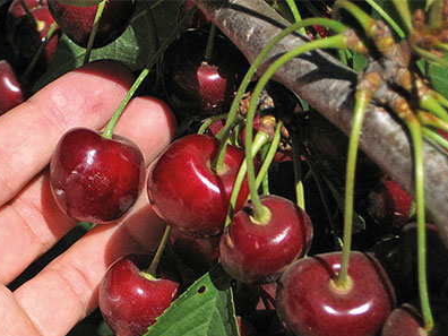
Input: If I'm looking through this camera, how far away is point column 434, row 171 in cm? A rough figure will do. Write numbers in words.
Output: twenty-four centimetres
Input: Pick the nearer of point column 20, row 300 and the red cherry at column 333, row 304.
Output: the red cherry at column 333, row 304
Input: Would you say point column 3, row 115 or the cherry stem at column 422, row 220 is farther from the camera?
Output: point column 3, row 115
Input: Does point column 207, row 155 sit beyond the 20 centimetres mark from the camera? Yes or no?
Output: yes
